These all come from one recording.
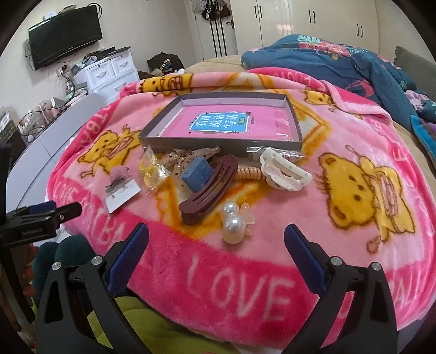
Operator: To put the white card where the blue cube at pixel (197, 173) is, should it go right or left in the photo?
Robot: right
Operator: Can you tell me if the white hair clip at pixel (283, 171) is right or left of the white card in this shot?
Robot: right
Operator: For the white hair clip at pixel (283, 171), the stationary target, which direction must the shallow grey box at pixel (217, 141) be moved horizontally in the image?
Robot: right
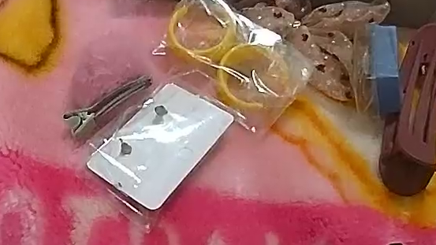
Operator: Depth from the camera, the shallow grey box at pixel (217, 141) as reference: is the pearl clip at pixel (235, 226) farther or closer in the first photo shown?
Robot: closer
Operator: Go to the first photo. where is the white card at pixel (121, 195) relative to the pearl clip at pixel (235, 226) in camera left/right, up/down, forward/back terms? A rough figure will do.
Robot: left by 17 centimetres, then up by 2 centimetres, then forward by 7 centimetres
